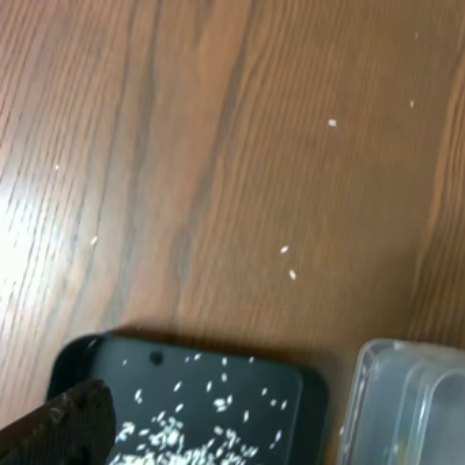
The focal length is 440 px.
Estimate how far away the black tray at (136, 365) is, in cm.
32.6
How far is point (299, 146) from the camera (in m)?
0.359
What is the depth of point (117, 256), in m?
0.322
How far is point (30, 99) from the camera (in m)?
0.309
